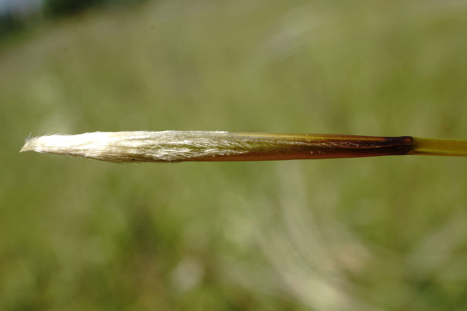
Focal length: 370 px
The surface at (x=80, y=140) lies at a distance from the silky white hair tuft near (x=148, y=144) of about 0.3cm.
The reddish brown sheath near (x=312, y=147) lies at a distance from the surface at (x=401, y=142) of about 0.4cm.
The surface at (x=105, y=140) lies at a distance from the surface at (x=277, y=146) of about 0.8cm.
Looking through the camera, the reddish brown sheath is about 1.6cm away.
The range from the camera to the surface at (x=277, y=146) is 1.6cm.
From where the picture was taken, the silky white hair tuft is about 1.7cm away.
